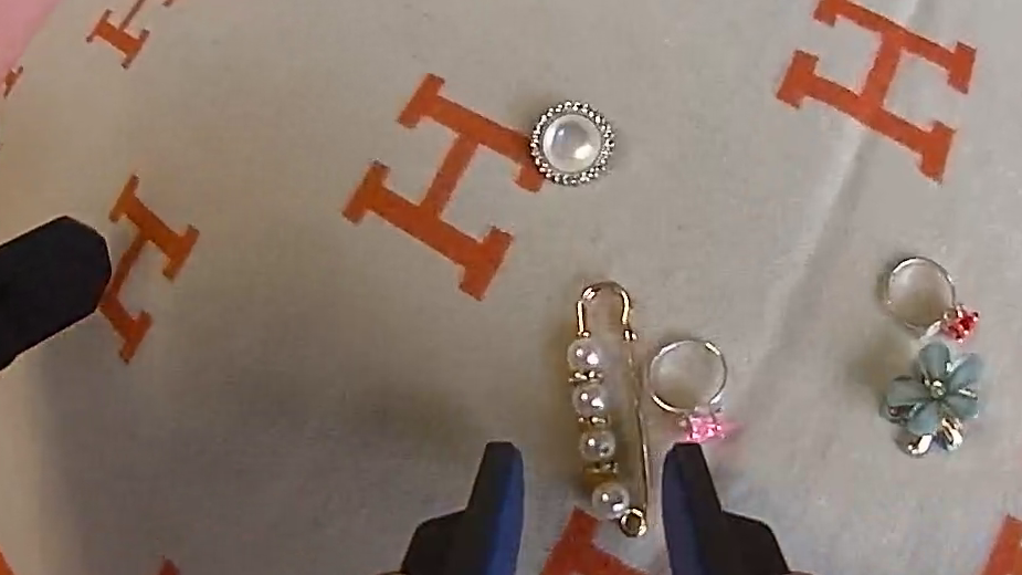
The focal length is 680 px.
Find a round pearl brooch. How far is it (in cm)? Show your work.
Pixel: (576, 145)
Edge pixels: (533, 125), (608, 163)
Span in pixels = √((608 - 533)² + (163 - 125)²) = 84 px
Real span ≈ 2.1 cm
Depth = focal length × real span / span in pixels = 680 × 2.1 / 84 = 17.0 cm
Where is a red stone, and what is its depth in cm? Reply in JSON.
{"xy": [922, 294], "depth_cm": 13.7}
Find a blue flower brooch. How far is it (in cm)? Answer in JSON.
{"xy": [933, 394], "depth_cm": 12.7}
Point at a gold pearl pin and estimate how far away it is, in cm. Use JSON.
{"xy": [603, 410], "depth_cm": 13.9}
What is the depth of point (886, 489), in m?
0.127
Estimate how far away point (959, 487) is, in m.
0.125
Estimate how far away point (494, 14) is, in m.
0.174
